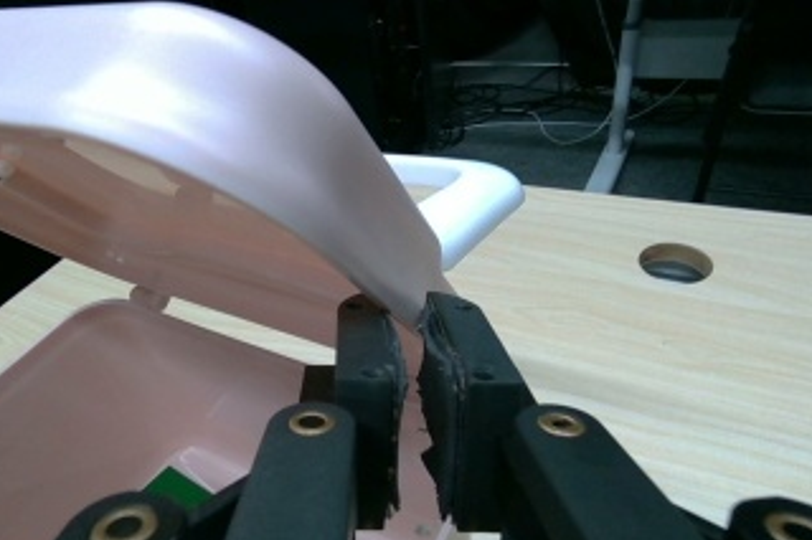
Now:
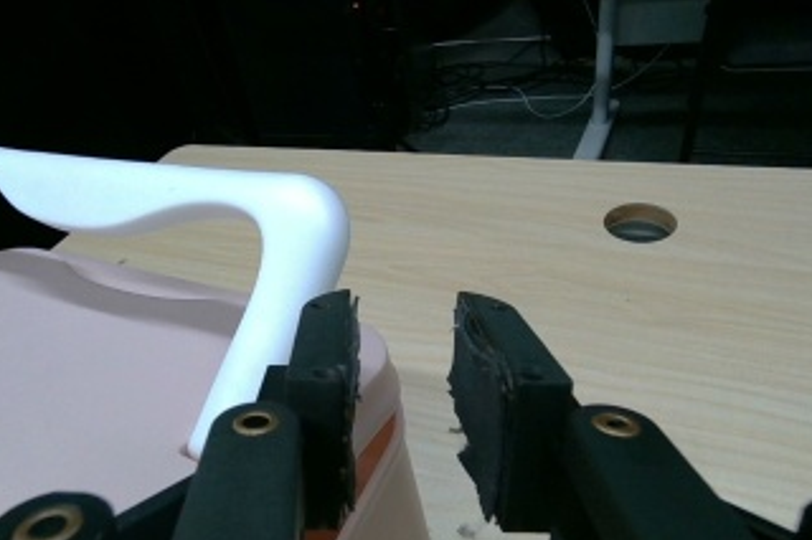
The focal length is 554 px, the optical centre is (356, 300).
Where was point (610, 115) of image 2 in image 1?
[624, 145]
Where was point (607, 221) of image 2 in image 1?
[641, 259]
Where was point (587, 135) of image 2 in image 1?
[601, 164]
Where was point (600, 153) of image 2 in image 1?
[613, 182]
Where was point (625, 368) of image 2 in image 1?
[663, 412]
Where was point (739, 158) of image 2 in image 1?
[752, 196]
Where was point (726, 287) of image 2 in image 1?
[765, 335]
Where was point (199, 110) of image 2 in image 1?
hidden
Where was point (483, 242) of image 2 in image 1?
[516, 272]
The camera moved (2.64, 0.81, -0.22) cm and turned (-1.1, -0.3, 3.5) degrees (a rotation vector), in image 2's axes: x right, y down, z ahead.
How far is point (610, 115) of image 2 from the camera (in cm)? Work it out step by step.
Same point in image 1: (624, 145)
Lens distortion: small
Corrected for the turn = (624, 145) rotated by (1.1, 0.3, -3.5) degrees = (619, 117)
Parallax in x = 619 - 610 = 9 px, too small to triangulate
Depth ~ 163.9 cm
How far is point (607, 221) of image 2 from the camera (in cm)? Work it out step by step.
Same point in image 1: (641, 259)
Lens distortion: small
Corrected for the turn = (641, 259) rotated by (1.1, 0.3, -3.5) degrees = (642, 231)
Parallax in x = 642 - 607 = 35 px
Pixels from centre = 642 - 356 = 286 px
Depth = (focal length * move right - pixels from centre * move ahead) / parallax = (554 * 2.64 - 286 * (-0.22)) / 35 = (1462.56 - (-62.92)) / 35 = 1525.48 / 35 = 43.6 cm
